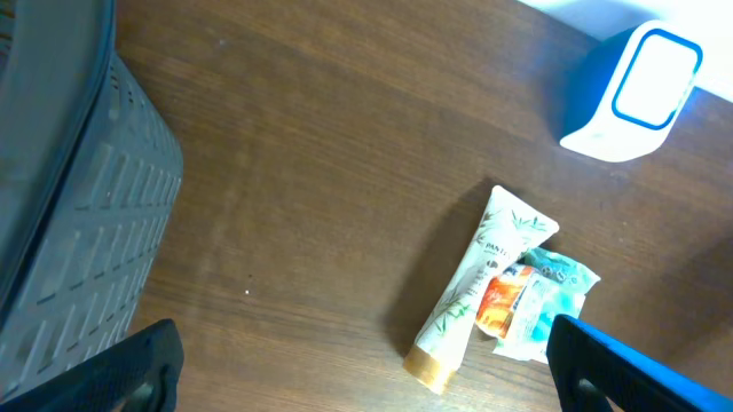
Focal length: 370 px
Which is more close to camera, the spot at column 632, row 145 or the spot at column 159, row 191? Use a full sentence.
Of the spot at column 632, row 145 and the spot at column 159, row 191, the camera is closer to the spot at column 159, row 191.
Let me know the depth of the spot at column 396, row 222. Measure in mm. Use a full sentence.
The z-distance from the camera to the spot at column 396, row 222 is 392 millimeters.
The spot at column 397, row 24 closer than the spot at column 79, row 354?
No
